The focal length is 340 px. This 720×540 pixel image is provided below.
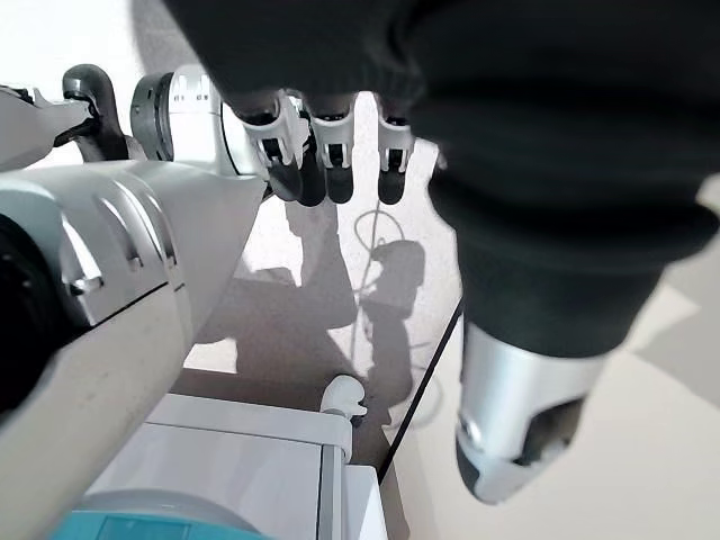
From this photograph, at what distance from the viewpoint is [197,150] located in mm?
237

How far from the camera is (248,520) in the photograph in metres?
0.520

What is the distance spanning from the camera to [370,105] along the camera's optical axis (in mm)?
620

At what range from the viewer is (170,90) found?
23.1 centimetres

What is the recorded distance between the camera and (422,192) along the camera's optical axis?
0.672 meters

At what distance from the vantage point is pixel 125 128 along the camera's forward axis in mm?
598

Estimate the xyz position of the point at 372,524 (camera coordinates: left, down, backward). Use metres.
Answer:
(-0.034, 0.391, -0.597)

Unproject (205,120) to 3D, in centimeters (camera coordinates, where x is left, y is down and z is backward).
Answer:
(9.8, -11.7, -23.3)

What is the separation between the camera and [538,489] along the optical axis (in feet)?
1.605

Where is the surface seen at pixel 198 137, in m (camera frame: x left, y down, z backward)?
(0.104, -0.106, -0.235)

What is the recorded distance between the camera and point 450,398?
32.35 inches

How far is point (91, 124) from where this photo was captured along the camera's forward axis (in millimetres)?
524
